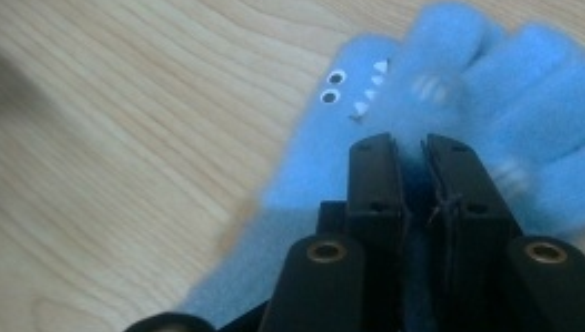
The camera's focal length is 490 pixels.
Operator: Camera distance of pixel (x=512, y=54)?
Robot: Seen from the camera, pixel (x=512, y=54) lies at a depth of 11.7 cm.
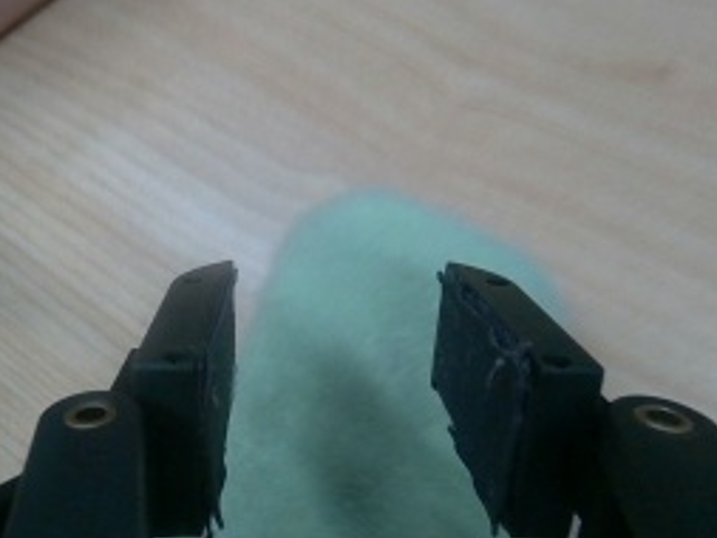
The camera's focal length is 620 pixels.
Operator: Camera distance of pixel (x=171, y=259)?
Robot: Seen from the camera, pixel (x=171, y=259) lies at a depth of 16.8 cm.
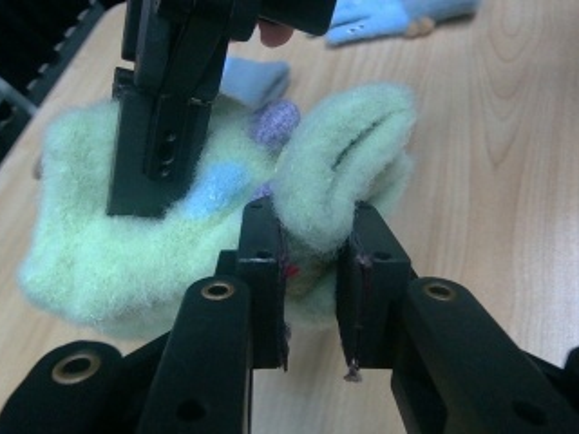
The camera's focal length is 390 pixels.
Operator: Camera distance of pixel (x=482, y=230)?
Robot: Seen from the camera, pixel (x=482, y=230) lies at a depth of 19.9 cm.
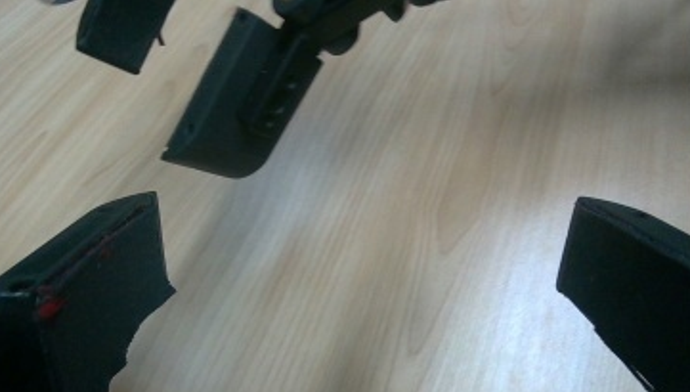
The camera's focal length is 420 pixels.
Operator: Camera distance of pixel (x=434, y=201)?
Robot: Seen from the camera, pixel (x=434, y=201) lies at a depth of 25.2 cm.
